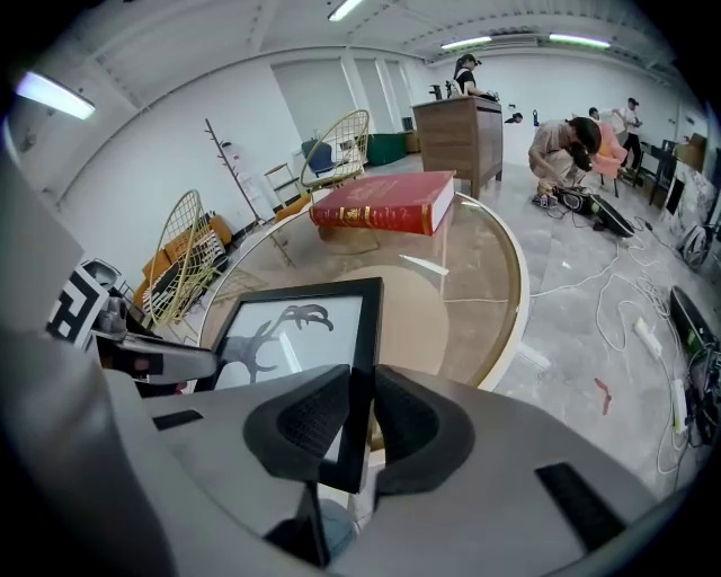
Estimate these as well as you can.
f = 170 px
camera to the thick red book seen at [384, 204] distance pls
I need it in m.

around 0.247 m

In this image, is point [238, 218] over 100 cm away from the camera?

yes

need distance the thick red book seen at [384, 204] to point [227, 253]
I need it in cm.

around 278.0 cm

